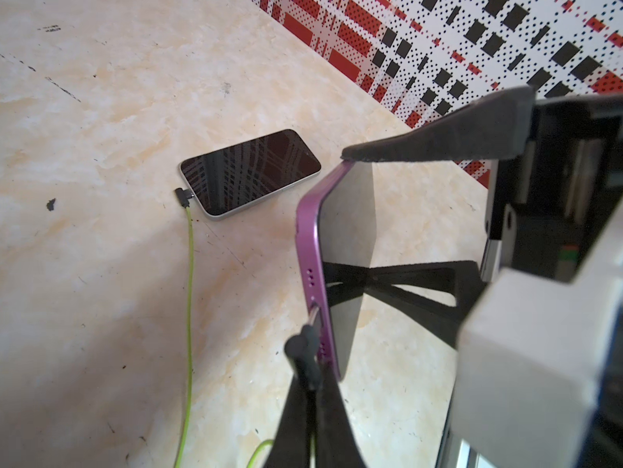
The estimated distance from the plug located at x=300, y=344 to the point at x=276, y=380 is 16.6 centimeters.
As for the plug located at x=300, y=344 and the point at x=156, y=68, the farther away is the point at x=156, y=68.
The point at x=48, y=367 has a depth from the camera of 17.3 centimeters.
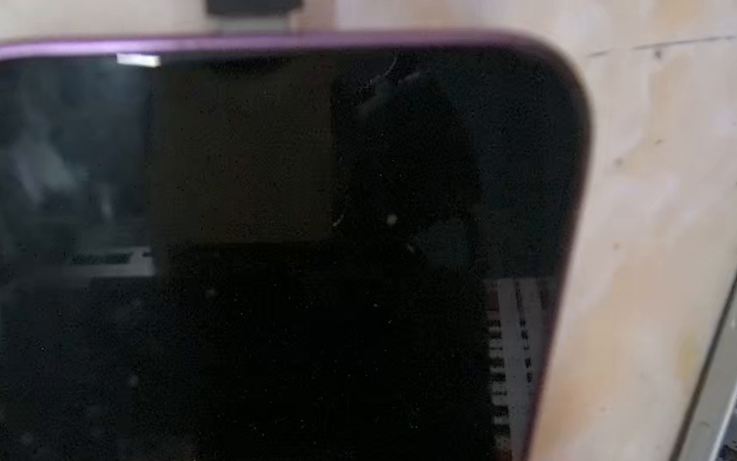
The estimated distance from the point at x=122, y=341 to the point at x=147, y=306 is 0.6 centimeters.
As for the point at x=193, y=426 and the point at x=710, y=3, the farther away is the point at x=710, y=3.
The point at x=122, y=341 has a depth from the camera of 6.4 centimeters.
